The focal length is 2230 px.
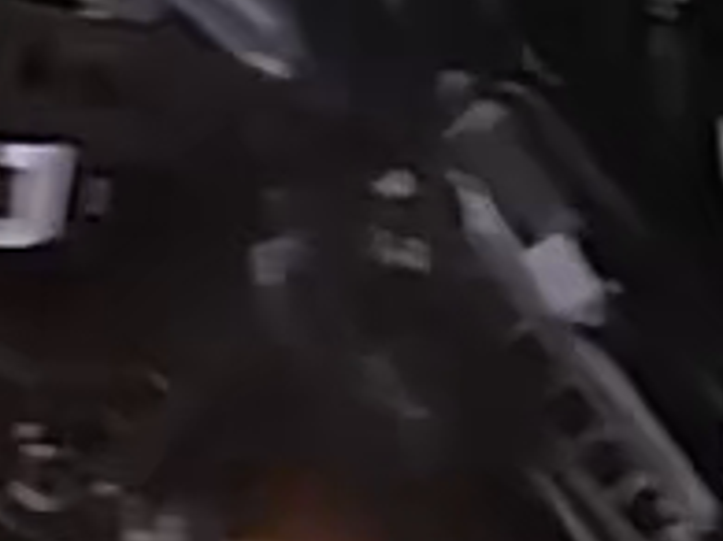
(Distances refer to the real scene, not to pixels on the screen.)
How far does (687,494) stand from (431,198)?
0.06 meters

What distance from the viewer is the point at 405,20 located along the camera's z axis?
314 mm

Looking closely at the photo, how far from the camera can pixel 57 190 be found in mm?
313

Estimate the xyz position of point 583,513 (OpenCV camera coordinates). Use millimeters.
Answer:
(31, 34, 317)

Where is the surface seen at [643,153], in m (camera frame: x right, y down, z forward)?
(0.040, -0.017, 0.320)

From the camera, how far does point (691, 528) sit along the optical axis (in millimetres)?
314

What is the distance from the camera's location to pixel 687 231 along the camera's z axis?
1.053ft

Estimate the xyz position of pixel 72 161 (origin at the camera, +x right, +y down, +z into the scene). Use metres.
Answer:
(-0.041, -0.015, 0.313)

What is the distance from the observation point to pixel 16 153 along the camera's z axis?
0.31 metres

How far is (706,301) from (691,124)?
0.084 feet

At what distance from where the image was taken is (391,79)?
1.034 feet

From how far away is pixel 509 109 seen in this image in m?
0.31

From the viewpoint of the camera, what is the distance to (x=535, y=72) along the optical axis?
0.31 metres

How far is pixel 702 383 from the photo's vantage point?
32.0cm
